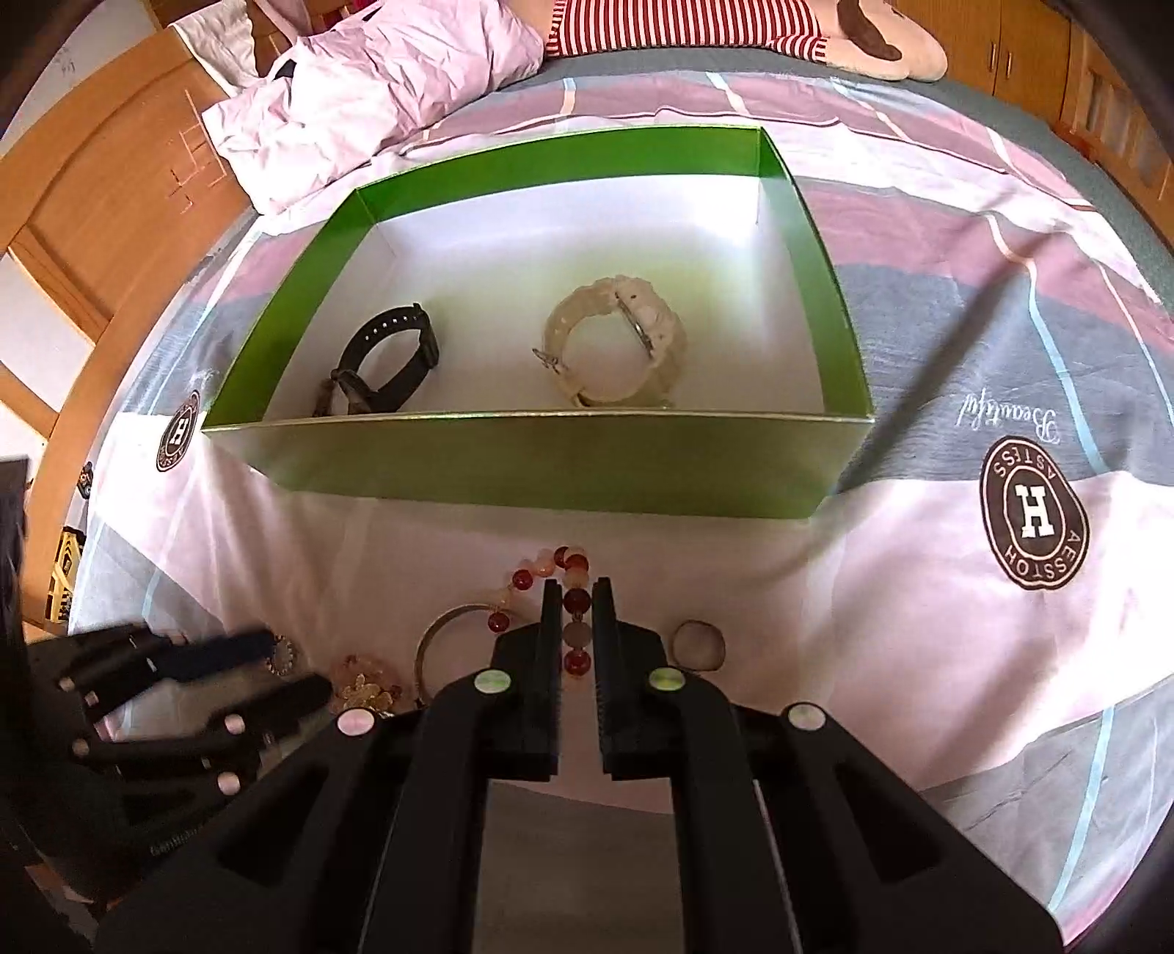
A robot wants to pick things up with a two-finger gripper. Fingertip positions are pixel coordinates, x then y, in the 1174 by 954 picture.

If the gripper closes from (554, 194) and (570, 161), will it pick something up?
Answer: Yes

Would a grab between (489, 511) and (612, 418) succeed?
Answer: No

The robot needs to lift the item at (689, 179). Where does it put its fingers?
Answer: [[541, 539], [560, 400]]

